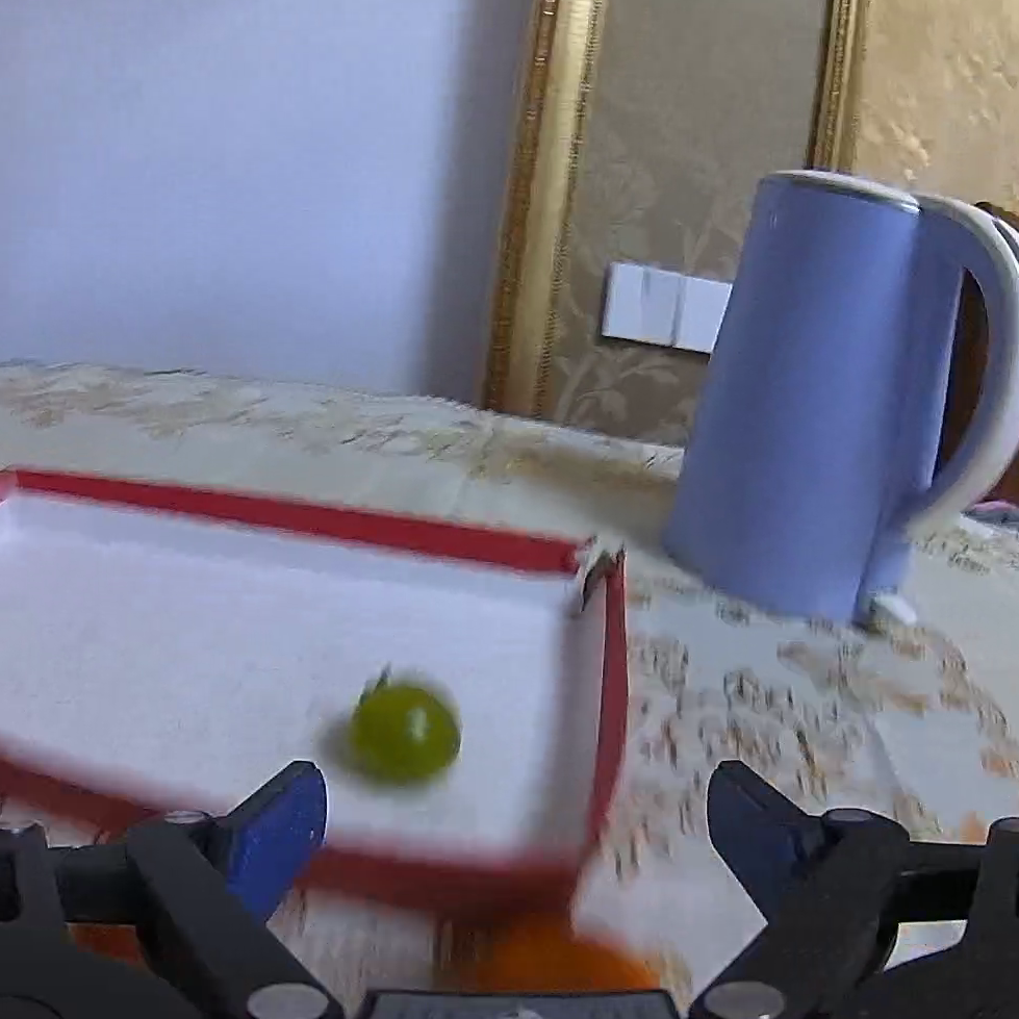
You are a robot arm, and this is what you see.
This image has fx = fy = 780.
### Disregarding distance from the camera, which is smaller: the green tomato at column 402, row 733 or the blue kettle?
the green tomato

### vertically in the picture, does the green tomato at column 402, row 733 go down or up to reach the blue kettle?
up

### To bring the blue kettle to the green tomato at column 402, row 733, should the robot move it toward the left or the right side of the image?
left

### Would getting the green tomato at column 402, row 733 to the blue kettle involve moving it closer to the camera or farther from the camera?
farther

